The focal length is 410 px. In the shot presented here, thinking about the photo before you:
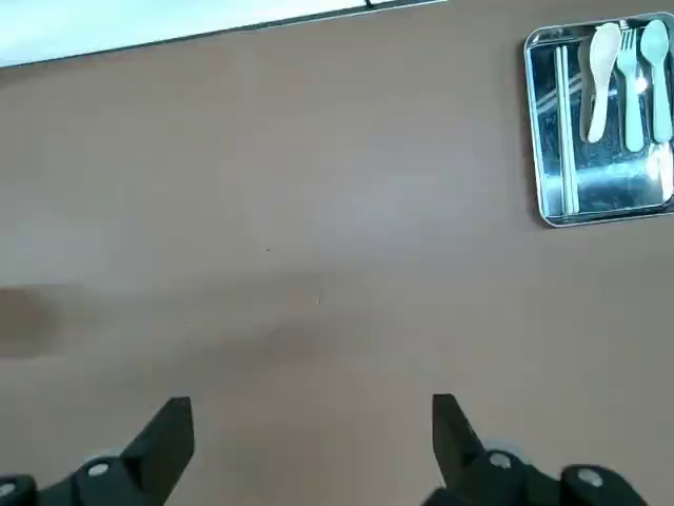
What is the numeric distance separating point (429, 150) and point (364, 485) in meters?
0.475

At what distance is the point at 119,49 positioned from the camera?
1.811 feet

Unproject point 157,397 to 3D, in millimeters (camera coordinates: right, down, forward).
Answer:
(-256, 202, 572)

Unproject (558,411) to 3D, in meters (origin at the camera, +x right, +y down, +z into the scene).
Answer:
(0.307, 0.218, 0.563)

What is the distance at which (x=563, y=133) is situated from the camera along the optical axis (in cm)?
54.6

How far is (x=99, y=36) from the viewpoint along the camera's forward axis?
1.809 feet

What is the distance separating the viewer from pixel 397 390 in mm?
566

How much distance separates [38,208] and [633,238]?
2.697 feet

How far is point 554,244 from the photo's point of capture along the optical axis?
55.3 centimetres

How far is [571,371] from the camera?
0.561m

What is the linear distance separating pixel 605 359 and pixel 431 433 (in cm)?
26.1

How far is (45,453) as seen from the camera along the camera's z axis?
0.579m

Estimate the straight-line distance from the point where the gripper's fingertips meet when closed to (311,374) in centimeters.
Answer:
42.7

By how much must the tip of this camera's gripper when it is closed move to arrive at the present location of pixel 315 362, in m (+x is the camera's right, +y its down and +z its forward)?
(-0.023, 0.094, 0.410)

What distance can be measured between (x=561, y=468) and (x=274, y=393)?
41.5 cm

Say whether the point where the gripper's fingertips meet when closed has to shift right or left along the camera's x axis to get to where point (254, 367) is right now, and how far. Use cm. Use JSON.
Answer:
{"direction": "left", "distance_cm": 10.9}

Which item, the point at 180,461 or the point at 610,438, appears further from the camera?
the point at 610,438

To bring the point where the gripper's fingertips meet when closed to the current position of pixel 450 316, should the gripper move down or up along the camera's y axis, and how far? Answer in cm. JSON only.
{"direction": "down", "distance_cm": 3.1}

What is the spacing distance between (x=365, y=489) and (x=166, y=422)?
0.540 m

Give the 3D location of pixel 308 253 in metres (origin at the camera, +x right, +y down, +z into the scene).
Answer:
(-0.042, -0.002, 0.560)

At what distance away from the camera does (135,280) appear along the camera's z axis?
566mm

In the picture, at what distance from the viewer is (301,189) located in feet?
1.824

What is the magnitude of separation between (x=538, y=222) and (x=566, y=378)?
0.721 ft

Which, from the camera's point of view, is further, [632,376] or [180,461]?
[632,376]

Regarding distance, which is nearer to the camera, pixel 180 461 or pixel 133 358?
pixel 180 461
